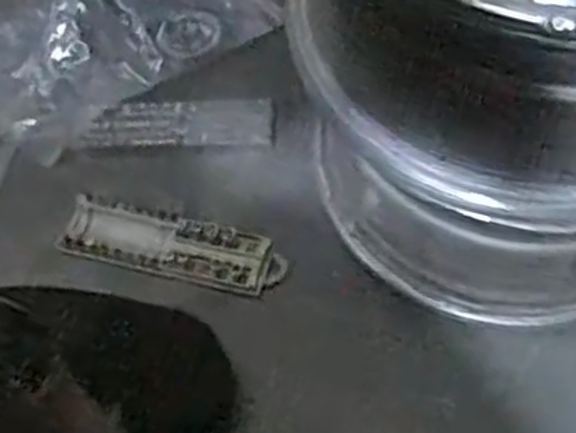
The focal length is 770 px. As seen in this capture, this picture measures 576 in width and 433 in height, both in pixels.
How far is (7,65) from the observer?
87.4 cm

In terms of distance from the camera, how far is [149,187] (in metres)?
0.759

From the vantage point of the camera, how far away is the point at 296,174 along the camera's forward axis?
2.501 ft

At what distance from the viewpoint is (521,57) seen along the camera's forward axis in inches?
16.41

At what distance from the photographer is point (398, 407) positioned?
2.233 ft

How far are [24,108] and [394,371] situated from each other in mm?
461

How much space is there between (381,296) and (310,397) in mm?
106

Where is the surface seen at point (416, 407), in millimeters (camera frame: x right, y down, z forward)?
(112, 163, 678)

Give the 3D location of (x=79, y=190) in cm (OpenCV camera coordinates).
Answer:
(-19.1, -2.7, 77.3)

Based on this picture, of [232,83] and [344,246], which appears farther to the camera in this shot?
[232,83]

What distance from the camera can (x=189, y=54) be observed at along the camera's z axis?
2.791ft

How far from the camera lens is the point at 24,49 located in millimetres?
879

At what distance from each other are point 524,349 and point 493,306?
0.045 meters

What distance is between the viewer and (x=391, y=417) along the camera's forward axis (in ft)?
2.225

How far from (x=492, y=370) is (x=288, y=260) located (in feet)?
0.688

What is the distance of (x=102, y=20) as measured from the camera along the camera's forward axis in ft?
2.854

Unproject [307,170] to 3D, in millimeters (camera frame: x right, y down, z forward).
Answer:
(20, -45, 761)

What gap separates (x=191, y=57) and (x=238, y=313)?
0.288 metres

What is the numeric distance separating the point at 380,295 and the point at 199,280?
0.537 feet

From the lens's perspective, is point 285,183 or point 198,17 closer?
point 285,183
